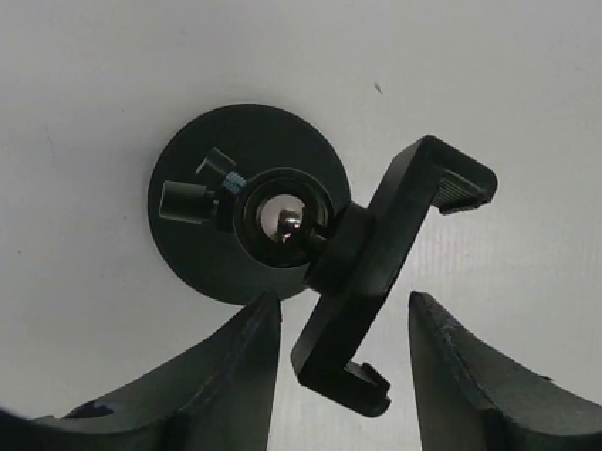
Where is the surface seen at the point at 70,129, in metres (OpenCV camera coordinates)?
(-0.123, -0.051, 0.310)

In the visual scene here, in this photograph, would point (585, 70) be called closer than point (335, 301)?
No

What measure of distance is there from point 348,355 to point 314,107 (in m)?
0.213

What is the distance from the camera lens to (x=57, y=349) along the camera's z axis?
315mm

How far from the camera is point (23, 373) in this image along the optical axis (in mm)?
313

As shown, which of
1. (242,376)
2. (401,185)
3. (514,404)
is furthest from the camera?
(401,185)

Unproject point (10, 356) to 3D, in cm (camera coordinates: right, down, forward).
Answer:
(-15.7, 7.1, 31.2)

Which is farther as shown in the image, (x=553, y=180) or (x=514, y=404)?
(x=553, y=180)

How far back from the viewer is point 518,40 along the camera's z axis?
338 millimetres

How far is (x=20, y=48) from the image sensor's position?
12.03 inches

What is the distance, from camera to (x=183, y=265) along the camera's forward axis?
1.039 feet

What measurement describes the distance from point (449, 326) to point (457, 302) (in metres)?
0.241

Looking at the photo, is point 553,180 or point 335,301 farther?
point 553,180

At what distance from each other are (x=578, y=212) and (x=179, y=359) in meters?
0.323

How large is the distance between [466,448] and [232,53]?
0.284 metres

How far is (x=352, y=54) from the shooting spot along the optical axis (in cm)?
32.6

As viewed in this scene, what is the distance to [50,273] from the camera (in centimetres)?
31.2

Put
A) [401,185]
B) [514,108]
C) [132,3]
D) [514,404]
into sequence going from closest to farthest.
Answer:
[514,404], [401,185], [132,3], [514,108]

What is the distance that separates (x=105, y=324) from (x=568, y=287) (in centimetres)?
28.6

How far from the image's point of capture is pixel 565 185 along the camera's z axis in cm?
34.7

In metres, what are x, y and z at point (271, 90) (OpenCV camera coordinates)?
(-0.016, -0.077, 0.322)

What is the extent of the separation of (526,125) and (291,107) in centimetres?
14.8

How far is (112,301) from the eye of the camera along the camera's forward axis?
317 millimetres
